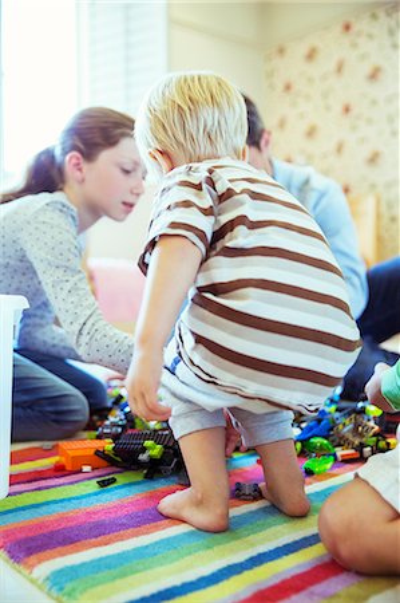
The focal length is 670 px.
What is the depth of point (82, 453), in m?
1.14
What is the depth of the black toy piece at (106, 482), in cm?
104.0
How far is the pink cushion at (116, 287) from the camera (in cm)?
248.0
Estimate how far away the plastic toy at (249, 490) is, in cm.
98.5
